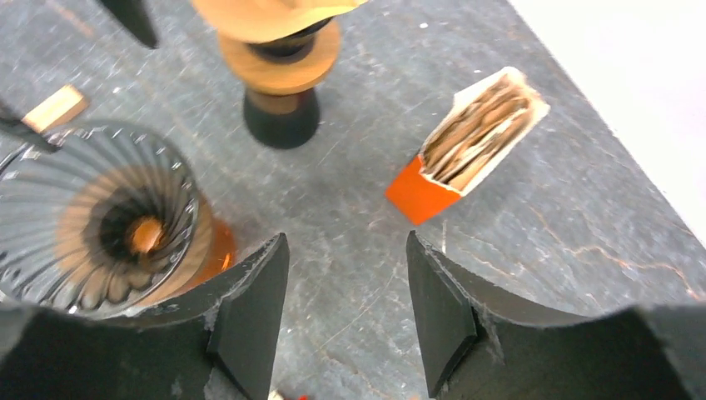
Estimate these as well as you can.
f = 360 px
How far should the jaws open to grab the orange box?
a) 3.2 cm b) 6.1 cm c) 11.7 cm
b)
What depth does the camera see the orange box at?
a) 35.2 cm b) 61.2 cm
a)
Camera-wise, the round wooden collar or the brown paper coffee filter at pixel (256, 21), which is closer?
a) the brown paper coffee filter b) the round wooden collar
a)
